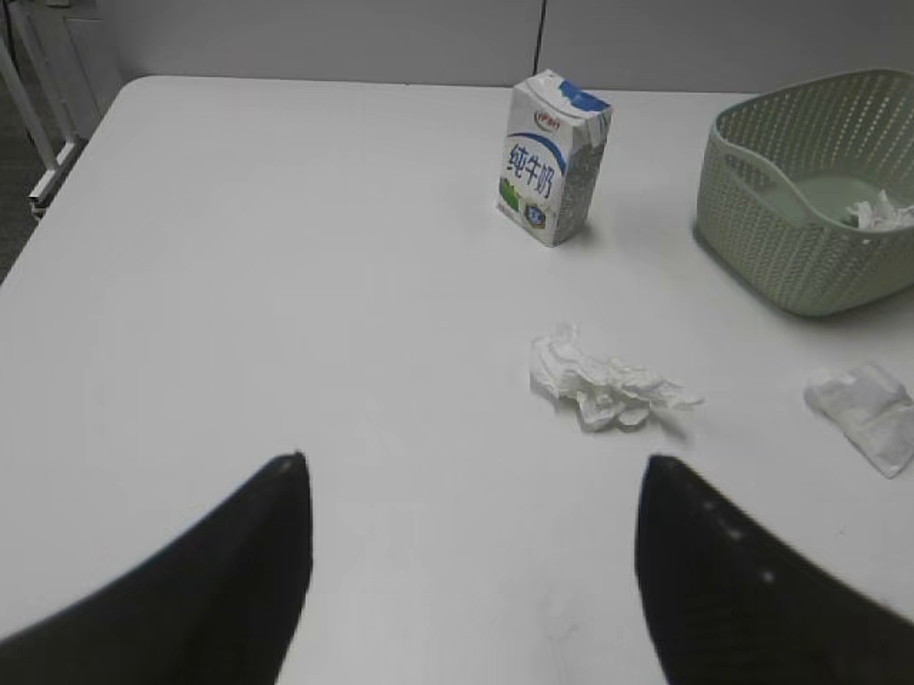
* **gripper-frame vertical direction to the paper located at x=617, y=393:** down
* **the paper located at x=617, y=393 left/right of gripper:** right
